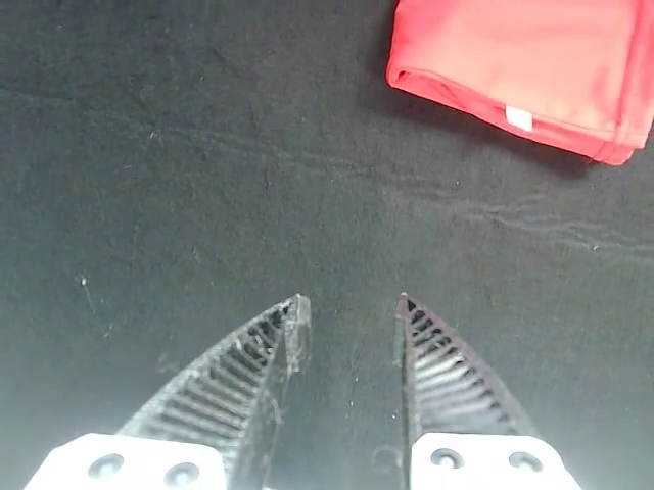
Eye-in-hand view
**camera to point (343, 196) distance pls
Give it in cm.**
29.4 centimeters

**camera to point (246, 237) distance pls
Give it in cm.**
29.2 centimeters

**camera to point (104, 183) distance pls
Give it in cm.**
28.9 centimeters

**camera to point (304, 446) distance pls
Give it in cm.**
29.3 centimeters

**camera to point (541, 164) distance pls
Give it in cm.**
30.0 centimeters

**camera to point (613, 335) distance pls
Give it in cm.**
30.5 centimeters

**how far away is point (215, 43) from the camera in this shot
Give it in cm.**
29.0 centimeters

